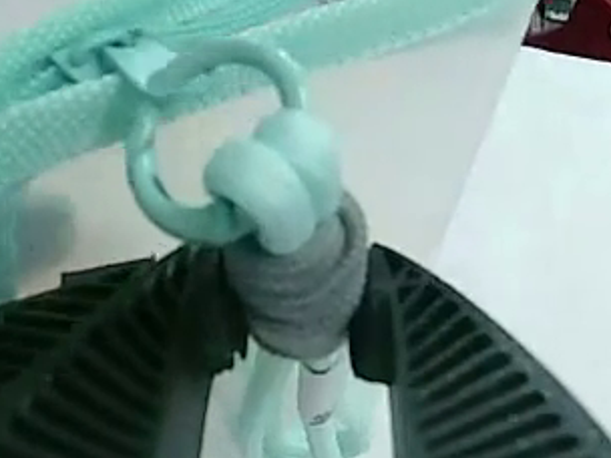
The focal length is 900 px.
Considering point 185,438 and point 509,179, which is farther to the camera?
point 509,179

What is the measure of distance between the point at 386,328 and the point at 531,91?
0.38m

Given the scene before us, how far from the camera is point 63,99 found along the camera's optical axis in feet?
0.37

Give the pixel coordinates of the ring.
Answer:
[214,131]

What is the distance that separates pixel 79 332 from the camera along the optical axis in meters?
0.10

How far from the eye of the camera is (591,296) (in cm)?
38.3

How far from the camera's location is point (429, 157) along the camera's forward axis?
0.42 meters

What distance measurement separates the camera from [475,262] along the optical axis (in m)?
0.39

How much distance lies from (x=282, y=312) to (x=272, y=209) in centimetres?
1.6

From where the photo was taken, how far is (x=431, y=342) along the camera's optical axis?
0.11 metres

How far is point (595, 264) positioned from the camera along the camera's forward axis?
1.293 ft

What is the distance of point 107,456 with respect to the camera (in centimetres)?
9.2

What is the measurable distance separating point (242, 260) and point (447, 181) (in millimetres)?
300

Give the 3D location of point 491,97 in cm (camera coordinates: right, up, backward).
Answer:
(9.5, 6.7, -45.6)

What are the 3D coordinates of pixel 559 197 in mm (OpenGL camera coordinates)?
(119, 14, -418)
